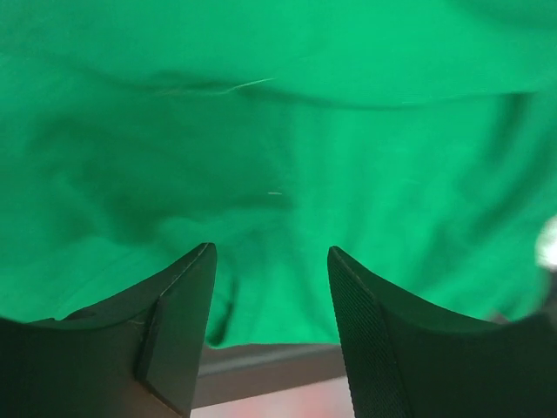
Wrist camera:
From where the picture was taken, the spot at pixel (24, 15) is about 11 cm away.
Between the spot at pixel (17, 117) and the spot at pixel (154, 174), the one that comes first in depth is the spot at pixel (17, 117).
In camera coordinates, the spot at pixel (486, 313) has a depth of 28 cm.
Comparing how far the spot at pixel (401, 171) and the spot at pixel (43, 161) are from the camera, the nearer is the spot at pixel (43, 161).
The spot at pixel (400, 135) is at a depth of 17 cm.
